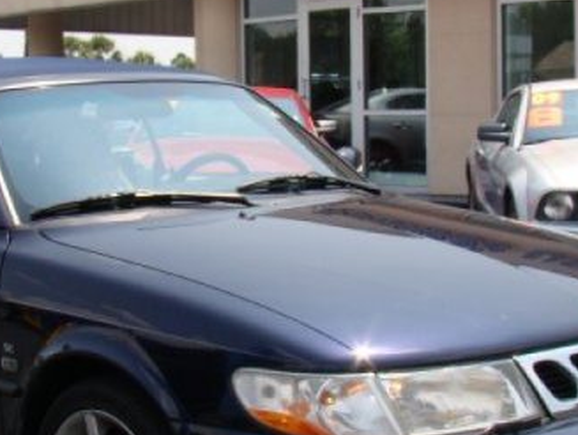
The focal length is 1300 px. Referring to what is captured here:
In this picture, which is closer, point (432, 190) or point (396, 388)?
point (396, 388)

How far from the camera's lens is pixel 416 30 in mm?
15552

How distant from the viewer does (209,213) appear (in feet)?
13.0

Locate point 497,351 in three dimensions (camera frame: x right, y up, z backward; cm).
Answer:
(49, -32, -310)

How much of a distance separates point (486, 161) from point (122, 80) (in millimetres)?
5349

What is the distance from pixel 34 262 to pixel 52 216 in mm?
262

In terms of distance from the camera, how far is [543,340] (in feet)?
10.5

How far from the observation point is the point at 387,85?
15.9 metres

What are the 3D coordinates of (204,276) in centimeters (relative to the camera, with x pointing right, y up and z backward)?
(-22, -15, -333)

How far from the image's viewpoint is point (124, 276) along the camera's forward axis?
340 centimetres

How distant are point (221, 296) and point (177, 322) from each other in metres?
0.13

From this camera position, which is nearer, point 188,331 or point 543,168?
point 188,331

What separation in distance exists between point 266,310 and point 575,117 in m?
6.44

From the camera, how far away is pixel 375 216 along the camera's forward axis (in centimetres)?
414

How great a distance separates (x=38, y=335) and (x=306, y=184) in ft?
4.26

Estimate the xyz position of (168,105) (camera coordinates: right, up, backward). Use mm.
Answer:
(-425, 396, -4572)

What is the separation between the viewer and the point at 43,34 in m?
23.2

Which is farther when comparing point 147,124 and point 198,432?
point 147,124

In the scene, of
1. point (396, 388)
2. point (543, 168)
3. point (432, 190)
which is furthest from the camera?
point (432, 190)

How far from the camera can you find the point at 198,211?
13.1 feet

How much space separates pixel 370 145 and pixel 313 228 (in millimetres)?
12366

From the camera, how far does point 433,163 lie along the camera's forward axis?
15.4 m

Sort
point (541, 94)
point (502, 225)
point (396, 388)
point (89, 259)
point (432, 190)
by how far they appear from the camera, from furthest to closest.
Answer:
point (432, 190) > point (541, 94) > point (502, 225) > point (89, 259) > point (396, 388)
